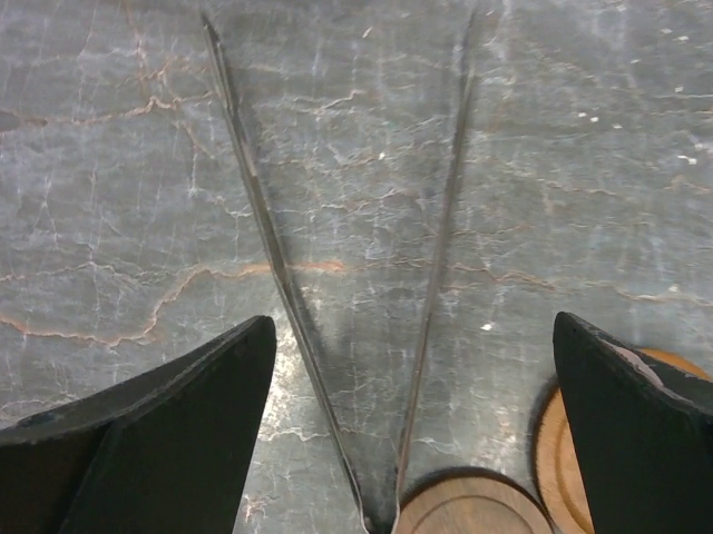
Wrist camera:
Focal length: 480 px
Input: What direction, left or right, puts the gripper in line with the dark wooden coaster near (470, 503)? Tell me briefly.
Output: To grasp the dark wooden coaster near (470, 503), the jaws have to slide right.
